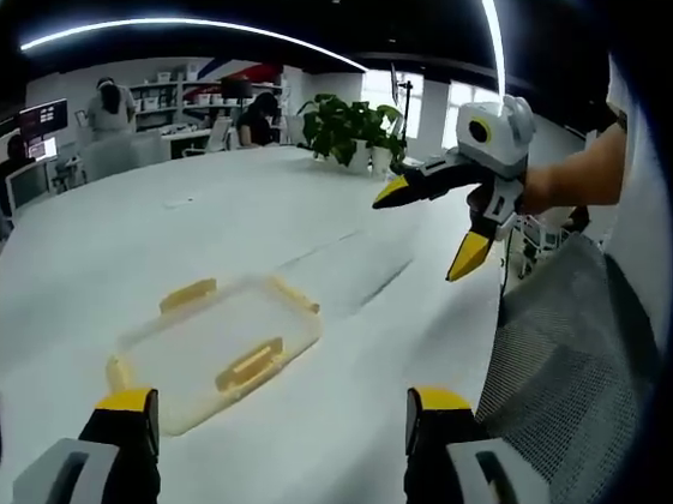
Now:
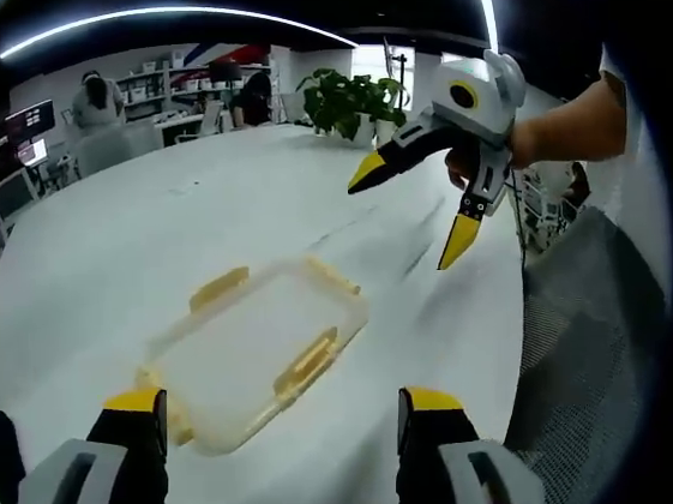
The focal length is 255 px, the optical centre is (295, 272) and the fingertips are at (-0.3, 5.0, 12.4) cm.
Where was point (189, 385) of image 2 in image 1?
[152, 375]
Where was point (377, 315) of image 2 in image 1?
[332, 332]
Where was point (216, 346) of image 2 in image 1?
[178, 345]
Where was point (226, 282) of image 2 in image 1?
[194, 291]
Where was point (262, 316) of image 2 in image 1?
[223, 323]
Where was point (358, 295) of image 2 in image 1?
[316, 313]
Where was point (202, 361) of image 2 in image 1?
[164, 357]
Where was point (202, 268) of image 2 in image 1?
[181, 276]
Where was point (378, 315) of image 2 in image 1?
[333, 332]
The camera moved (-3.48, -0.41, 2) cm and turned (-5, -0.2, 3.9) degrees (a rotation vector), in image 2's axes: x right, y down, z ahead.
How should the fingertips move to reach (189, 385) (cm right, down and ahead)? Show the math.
Same point in image 1: (152, 375)
Lens distortion: too large to triangulate
Depth ≈ 16.0 cm
Right of the camera ≈ -7.7 cm
Down from the camera ≈ 8.1 cm
From the fingertips = (right, down, depth) - fingertips = (-7.7, 8.1, 16.0) - (-0.3, 5.0, 12.4) = (-7.4, 3.1, 3.6) cm
If I closed now, would that point be between the fingertips? no
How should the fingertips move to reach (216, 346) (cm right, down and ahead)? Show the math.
Same point in image 1: (178, 345)
Lens distortion: too large to triangulate
Depth ≈ 18.8 cm
Right of the camera ≈ -6.2 cm
Down from the camera ≈ 5.8 cm
From the fingertips = (right, down, depth) - fingertips = (-6.2, 5.8, 18.8) - (-0.3, 5.0, 12.4) = (-5.9, 0.8, 6.4) cm
If I closed now, would that point be between the fingertips? no
